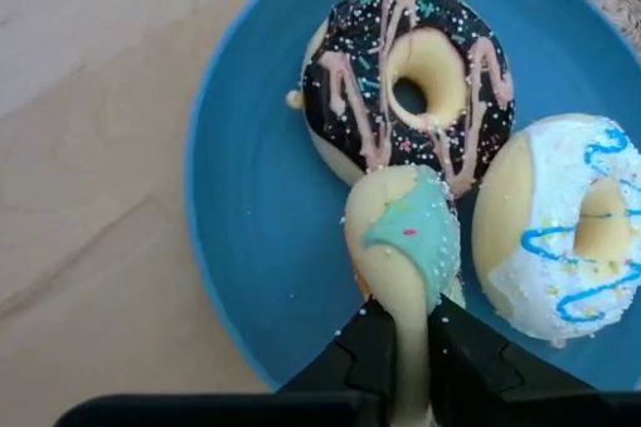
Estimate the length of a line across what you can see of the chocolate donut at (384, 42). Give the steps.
True size ≈ 7.7 cm
Opposite edges: (302, 98), (513, 98)
Apparent size = 513 − 302 = 211 px
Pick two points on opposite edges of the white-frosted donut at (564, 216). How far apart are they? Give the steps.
True size ≈ 7.8 cm
Opposite edges: (551, 338), (576, 114)
Apparent size = √((576 − 551)² + (338 − 114)²) = 225 px
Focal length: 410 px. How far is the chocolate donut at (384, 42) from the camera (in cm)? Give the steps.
Depth = focal length × true size ÷ apparent size = 410 × 7.7 ÷ 211 = 15.0 cm
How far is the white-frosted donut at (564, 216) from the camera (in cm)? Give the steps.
Depth = focal length × true size ÷ apparent size = 410 × 7.8 ÷ 225 = 14.2 cm
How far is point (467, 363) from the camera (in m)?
0.069
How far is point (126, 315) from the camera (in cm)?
13.1
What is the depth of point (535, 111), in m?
0.183
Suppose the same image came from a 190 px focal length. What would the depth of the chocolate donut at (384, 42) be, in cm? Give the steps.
Depth = focal length × true size ÷ apparent size = 190 × 7.7 ÷ 211 = 6.9 cm
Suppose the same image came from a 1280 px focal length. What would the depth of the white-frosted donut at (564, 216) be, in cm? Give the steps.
Depth = focal length × true size ÷ apparent size = 1280 × 7.8 ÷ 225 = 44.4 cm
